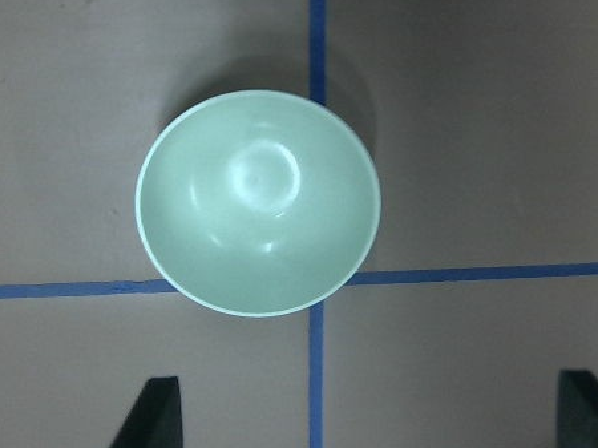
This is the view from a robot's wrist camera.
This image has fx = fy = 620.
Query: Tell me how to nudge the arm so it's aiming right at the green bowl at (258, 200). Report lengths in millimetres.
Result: left: 52 millimeters / up: 9 millimeters
